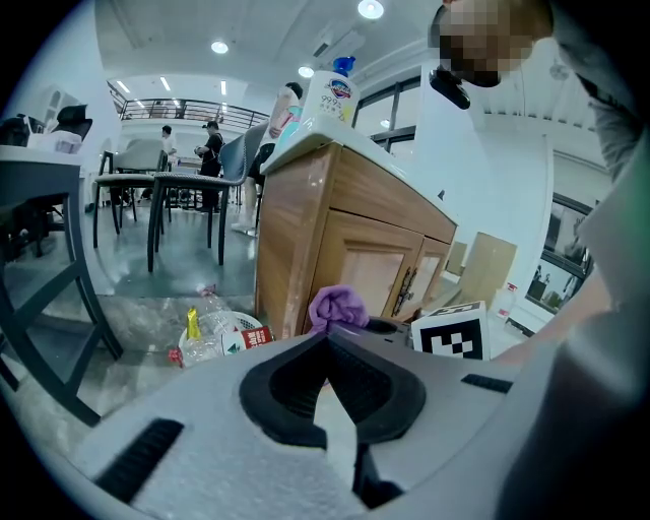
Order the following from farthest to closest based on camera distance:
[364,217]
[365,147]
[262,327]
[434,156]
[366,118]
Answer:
[366,118] → [434,156] → [262,327] → [364,217] → [365,147]

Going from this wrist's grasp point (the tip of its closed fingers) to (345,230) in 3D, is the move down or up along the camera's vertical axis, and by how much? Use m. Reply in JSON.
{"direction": "up", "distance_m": 0.089}

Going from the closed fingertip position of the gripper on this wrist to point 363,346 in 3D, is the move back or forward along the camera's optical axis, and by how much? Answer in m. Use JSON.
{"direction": "back", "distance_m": 0.026}

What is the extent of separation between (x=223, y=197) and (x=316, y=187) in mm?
688

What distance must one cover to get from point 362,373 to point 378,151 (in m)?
0.234

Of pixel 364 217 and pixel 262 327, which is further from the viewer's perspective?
pixel 262 327

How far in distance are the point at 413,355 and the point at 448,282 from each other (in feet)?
7.768

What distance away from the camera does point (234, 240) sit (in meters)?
1.174

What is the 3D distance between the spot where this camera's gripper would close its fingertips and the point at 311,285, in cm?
9.3

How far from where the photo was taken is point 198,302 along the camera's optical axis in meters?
0.434

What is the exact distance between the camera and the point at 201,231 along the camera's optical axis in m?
1.249

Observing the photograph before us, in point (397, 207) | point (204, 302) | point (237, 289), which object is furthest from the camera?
point (237, 289)

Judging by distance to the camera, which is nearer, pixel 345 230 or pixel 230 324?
pixel 345 230

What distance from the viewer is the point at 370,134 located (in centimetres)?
357.5

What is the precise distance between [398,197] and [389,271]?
150 millimetres

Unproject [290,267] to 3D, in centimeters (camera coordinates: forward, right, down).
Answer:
(22.7, -4.9, 1.5)

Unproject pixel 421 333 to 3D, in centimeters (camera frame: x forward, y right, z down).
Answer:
(11.1, 8.4, 6.6)

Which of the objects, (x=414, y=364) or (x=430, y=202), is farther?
(x=430, y=202)

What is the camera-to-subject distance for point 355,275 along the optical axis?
0.253 metres

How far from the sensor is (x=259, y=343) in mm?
344

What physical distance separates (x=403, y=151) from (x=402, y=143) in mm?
236

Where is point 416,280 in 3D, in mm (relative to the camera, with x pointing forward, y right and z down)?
(398, 266, 67)

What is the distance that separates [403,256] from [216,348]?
0.505m

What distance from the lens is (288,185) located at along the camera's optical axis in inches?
9.79

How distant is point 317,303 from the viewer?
194mm

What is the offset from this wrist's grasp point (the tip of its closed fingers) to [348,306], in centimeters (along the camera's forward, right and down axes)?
(9.4, 2.6, 1.4)

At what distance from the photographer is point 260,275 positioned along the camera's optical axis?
1.458 feet
